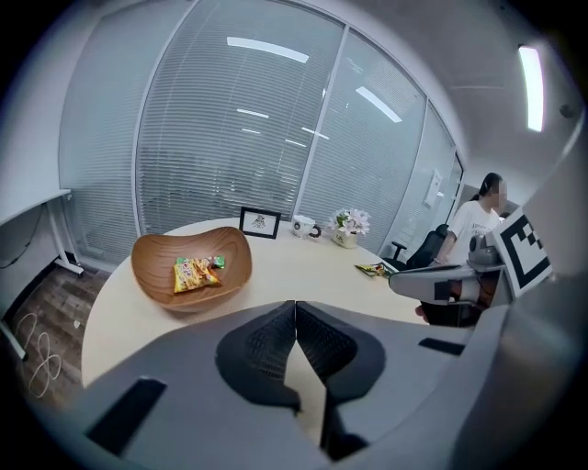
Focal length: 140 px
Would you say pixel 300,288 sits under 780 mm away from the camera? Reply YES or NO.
YES
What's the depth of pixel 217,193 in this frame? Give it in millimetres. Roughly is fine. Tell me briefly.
759 mm.
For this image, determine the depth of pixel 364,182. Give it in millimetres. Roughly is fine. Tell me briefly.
Close to 979 mm.
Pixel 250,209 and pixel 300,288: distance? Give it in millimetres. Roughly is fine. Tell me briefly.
335 mm
